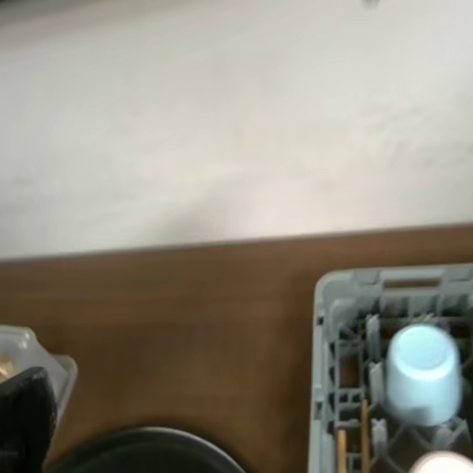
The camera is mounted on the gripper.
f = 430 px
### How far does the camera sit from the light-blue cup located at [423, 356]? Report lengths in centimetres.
Its depth is about 38.1 centimetres.

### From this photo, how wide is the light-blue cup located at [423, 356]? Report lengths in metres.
Looks like 0.064 metres.

